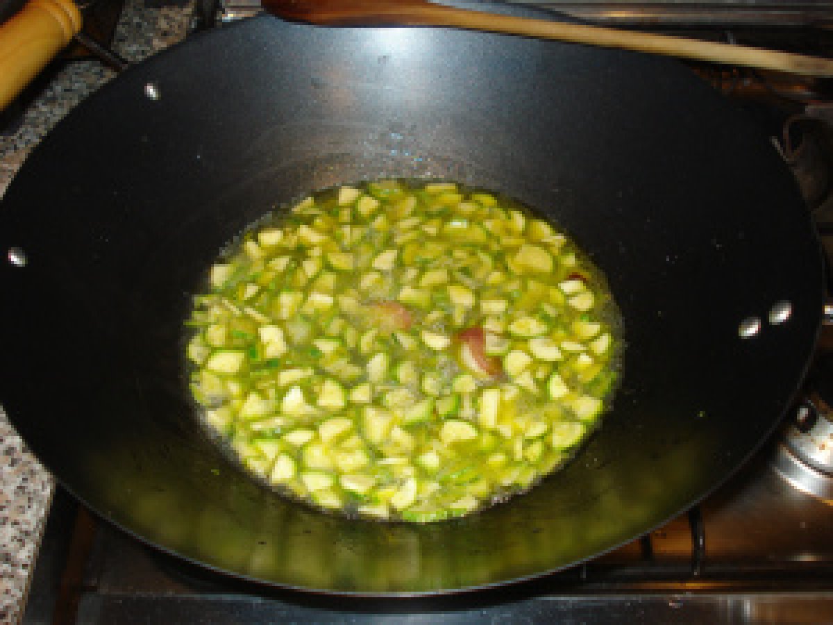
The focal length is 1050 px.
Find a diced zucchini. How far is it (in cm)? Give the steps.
Pixel: (386, 357)
Opposite edges: (187, 353), (613, 346)
Apparent size = √((613 − 187)² + (353 − 346)²) = 426 px
Real size ≈ 19.0 cm
Depth = focal length × real size / apparent size = 1050 × 19.0 / 426 = 46.8 cm
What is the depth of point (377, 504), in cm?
42.1
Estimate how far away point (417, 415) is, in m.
0.443
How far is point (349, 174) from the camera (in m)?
0.523
